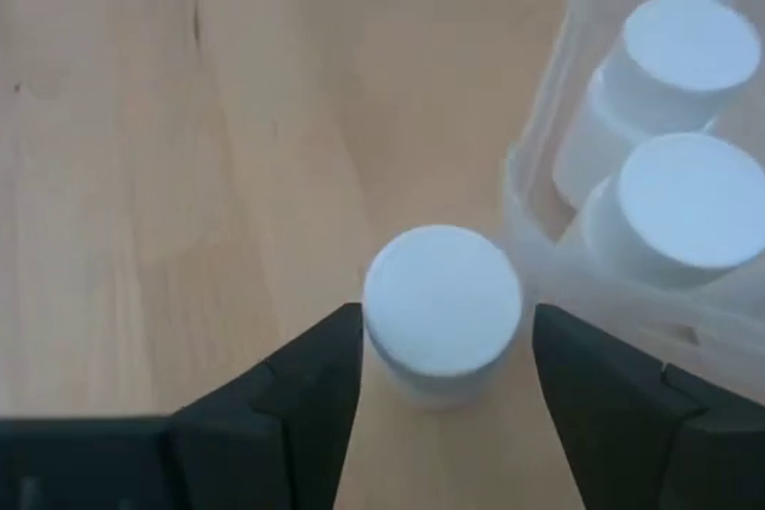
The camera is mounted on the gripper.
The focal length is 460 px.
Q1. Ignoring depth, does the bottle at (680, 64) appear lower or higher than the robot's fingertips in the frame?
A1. higher

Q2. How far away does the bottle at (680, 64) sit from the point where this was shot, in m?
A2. 0.125 metres

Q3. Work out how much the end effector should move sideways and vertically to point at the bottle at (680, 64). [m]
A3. right 0.063 metres, up 0.061 metres

